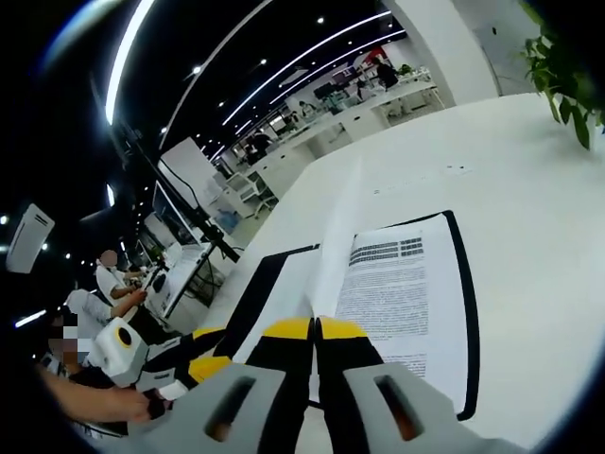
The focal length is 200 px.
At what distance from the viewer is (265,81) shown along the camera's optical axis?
13.221ft

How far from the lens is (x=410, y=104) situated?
3381 millimetres

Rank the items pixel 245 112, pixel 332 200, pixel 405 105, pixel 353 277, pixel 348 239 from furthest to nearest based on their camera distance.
pixel 245 112 → pixel 405 105 → pixel 332 200 → pixel 348 239 → pixel 353 277

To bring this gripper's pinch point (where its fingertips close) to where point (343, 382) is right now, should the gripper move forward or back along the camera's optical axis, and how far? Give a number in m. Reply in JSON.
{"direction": "back", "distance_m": 0.074}

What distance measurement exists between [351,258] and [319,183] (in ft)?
1.594

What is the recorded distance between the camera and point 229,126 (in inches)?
200.73

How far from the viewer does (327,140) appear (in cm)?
346.1

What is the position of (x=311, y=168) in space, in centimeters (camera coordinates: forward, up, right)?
(102.4, 33.1, 0.7)

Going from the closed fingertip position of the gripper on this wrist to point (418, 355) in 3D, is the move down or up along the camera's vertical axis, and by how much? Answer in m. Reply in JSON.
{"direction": "down", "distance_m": 0.076}

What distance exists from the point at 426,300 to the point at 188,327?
6.831 ft

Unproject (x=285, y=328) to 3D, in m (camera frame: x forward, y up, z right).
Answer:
(0.090, -0.048, -0.012)

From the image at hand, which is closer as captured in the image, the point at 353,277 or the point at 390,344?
the point at 390,344

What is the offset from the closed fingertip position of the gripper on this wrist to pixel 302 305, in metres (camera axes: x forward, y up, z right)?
(0.217, -0.071, -0.017)

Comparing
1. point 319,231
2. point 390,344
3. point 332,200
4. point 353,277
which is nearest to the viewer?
point 390,344

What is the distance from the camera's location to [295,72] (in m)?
4.717

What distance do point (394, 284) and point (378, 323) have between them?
62 mm

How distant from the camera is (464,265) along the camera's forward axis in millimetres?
211

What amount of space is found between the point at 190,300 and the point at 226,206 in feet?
8.626

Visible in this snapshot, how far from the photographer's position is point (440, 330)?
0.561ft

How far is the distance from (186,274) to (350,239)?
1.537 ft

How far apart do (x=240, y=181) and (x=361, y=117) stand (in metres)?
2.191

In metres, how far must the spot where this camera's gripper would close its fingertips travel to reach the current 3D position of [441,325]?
0.162

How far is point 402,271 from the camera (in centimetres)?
26.8

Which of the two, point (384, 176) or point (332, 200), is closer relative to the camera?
point (384, 176)

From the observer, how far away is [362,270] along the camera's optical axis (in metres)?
0.317

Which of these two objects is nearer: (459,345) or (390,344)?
(459,345)

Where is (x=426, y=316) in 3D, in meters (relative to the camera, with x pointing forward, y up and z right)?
(0.196, -0.103, 0.141)
